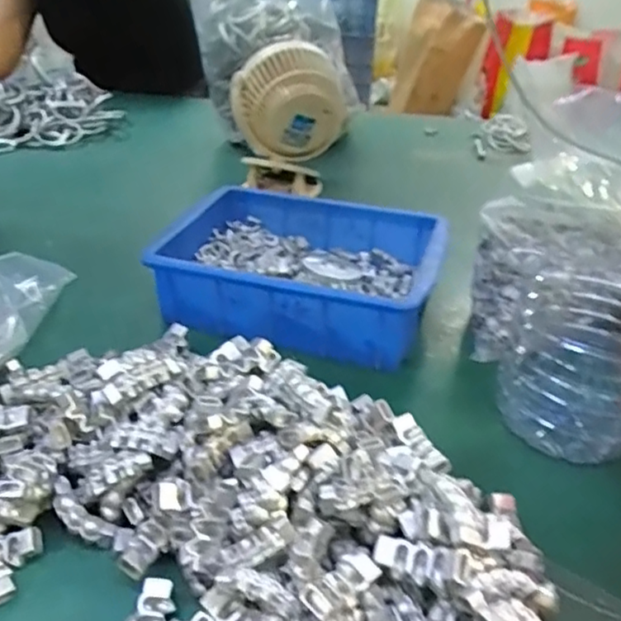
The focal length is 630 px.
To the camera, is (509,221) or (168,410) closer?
(168,410)

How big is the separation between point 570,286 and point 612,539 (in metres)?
0.193

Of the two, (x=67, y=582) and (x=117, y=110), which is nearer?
(x=67, y=582)

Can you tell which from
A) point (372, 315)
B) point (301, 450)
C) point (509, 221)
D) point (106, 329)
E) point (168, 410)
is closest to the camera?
point (301, 450)

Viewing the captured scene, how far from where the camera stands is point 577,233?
546 millimetres

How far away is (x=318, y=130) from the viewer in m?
0.801

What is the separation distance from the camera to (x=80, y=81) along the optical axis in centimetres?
105.5

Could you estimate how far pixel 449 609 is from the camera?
310 millimetres

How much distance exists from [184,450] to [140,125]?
0.800m

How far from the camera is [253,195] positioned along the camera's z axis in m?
0.651

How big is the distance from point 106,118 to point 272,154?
0.404 meters

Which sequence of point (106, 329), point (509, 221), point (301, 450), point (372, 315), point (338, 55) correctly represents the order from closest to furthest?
point (301, 450)
point (372, 315)
point (509, 221)
point (106, 329)
point (338, 55)

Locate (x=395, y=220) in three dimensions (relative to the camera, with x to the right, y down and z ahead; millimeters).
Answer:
(85, -89, 624)

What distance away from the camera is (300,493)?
339mm

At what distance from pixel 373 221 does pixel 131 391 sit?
32.9 cm

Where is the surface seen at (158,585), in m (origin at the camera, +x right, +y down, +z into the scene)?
(-0.082, 0.149, 0.338)

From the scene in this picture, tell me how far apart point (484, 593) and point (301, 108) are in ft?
2.038

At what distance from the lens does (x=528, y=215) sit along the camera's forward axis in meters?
0.569

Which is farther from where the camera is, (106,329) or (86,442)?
(106,329)

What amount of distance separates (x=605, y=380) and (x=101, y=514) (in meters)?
0.350

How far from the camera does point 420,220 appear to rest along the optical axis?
613 mm

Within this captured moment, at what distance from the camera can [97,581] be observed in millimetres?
351

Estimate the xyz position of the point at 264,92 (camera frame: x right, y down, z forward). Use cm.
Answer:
(-5.7, -26.9, 77.3)
